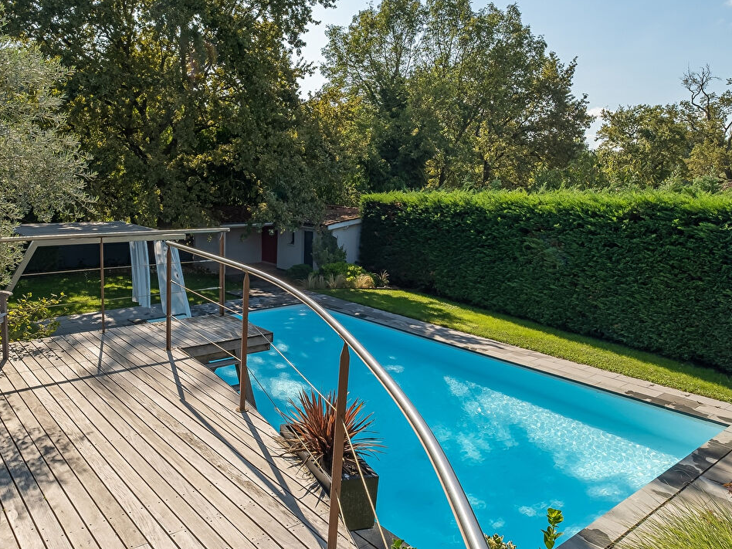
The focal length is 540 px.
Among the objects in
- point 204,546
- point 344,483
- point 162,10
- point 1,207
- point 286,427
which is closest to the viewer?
point 204,546

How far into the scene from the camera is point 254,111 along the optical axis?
15.4 meters

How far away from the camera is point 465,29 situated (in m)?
27.5

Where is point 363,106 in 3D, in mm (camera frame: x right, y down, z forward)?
(-285, -7894, 25666)

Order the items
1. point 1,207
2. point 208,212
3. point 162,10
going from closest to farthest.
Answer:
point 1,207, point 162,10, point 208,212

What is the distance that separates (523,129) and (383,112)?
26.3 ft

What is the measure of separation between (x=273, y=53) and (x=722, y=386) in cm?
1333

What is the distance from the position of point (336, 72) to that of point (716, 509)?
2659 cm

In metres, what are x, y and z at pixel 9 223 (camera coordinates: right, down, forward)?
(-4.36, -0.62, 6.12)

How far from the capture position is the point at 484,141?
29.5 m

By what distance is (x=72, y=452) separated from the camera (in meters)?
3.48

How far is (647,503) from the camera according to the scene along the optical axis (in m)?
5.43

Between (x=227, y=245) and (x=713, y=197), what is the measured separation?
1426 centimetres

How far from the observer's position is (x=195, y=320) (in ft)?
21.8

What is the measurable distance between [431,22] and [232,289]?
62.6ft

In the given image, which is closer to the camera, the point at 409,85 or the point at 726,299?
the point at 726,299

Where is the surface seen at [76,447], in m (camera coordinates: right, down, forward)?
(-2.02, 1.20, 3.54)

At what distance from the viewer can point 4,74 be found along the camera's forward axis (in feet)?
23.1

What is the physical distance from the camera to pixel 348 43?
27133 millimetres

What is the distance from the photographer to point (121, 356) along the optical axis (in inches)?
211

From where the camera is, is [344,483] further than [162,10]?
No

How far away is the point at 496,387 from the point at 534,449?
1.72 meters

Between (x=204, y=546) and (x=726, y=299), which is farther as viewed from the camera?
(x=726, y=299)
